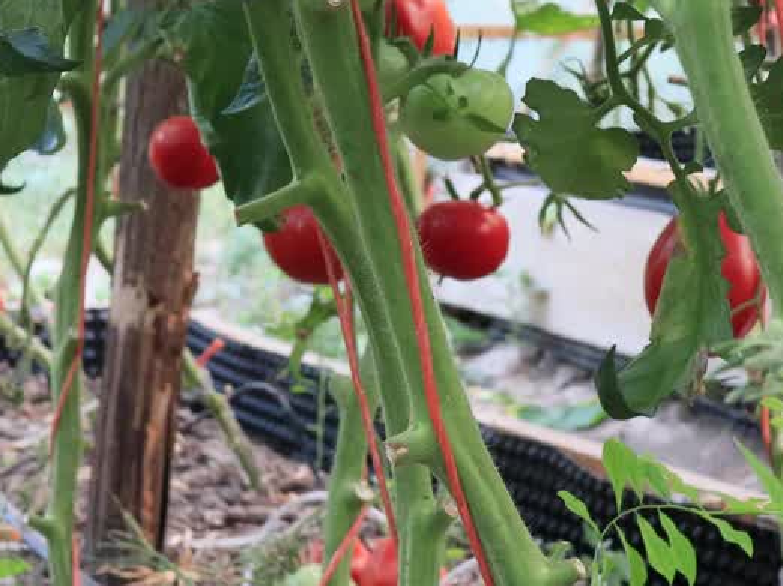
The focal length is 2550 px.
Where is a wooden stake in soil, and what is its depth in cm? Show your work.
Location: (145, 325)
Edges: (142, 535), (160, 62)
Size in the image = √((160 - 142)² + (535 - 62)²) = 473 px
Real size ≈ 43.2 cm
Depth = focal length × real size / size in the image = 2550 × 43.2 / 473 = 232.9 cm
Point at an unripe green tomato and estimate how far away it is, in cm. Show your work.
Location: (459, 113)
Edges: (400, 128), (513, 99)
Size in the image = √((513 - 400)² + (128 - 99)²) = 117 px
Real size ≈ 6.5 cm
Depth = focal length × real size / size in the image = 2550 × 6.5 / 117 = 141.7 cm
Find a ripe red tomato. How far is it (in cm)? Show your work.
Location: (728, 268)
Edges: (646, 251), (758, 292)
Size in the image = √((758 - 646)² + (292 - 251)²) = 119 px
Real size ≈ 7.1 cm
Depth = focal length × real size / size in the image = 2550 × 7.1 / 119 = 152.1 cm
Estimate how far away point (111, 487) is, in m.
2.312
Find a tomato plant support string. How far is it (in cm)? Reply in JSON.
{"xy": [396, 185], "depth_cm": 116.1}
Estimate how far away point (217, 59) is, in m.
1.396
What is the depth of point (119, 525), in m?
2.321
